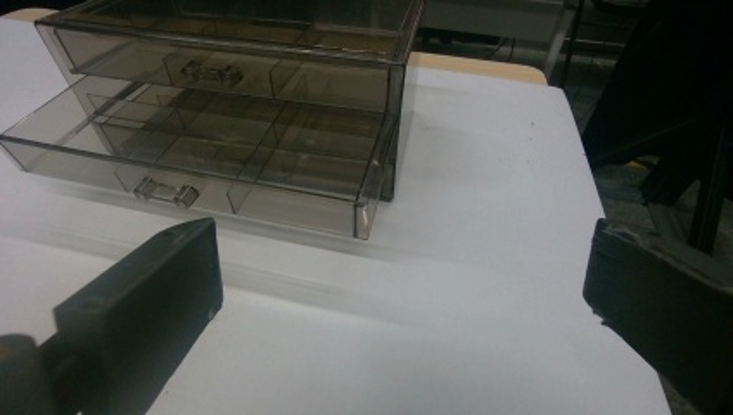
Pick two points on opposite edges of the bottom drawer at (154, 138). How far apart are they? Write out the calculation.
Actual size: about 22.5 cm
Endpoints: (28, 116), (383, 178)
Size in pixels = sqrt((383 - 28)^2 + (178 - 116)^2) = 360 px
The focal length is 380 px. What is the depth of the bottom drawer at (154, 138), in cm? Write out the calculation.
Depth = focal length * actual size / size in pixels = 380 * 22.5 / 360 = 23.8 cm
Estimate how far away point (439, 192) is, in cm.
28.7
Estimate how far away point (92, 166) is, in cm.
21.9
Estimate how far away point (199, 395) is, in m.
0.179
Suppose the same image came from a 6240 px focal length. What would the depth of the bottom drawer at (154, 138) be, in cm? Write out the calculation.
Depth = focal length * actual size / size in pixels = 6240 * 22.5 / 360 = 390.0 cm
